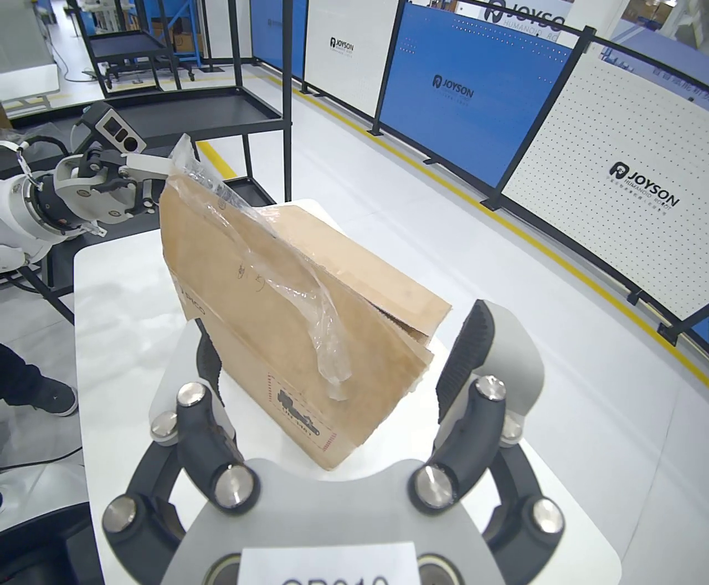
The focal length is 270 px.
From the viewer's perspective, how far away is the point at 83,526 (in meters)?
0.50

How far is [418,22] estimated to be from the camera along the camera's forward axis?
1895 millimetres

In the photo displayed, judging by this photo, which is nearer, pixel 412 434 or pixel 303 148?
pixel 412 434

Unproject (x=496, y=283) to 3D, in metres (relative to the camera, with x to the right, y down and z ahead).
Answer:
(0.841, -0.055, 1.498)

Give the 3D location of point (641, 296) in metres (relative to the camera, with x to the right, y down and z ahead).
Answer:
(1.911, 0.004, 1.605)

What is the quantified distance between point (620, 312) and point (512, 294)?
2.459 ft

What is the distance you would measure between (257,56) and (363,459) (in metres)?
4.88

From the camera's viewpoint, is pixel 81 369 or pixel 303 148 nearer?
pixel 81 369

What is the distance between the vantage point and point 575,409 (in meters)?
1.11

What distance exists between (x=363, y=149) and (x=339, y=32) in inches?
52.47

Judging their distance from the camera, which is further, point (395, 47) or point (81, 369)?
point (395, 47)

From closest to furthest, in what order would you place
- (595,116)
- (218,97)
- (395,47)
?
(218,97) < (595,116) < (395,47)

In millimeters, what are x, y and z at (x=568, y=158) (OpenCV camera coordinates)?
(1417, -878, 1609)

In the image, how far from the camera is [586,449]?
3.308 feet

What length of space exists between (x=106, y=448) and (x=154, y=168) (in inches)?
14.43

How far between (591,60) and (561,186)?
725 mm

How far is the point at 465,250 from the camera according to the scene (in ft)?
5.36

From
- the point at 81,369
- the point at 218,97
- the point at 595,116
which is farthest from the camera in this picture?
the point at 595,116

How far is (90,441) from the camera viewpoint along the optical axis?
346 mm

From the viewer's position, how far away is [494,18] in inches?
61.03

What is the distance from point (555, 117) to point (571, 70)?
0.868 feet

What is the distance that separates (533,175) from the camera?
5.926ft

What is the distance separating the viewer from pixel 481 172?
206.7cm
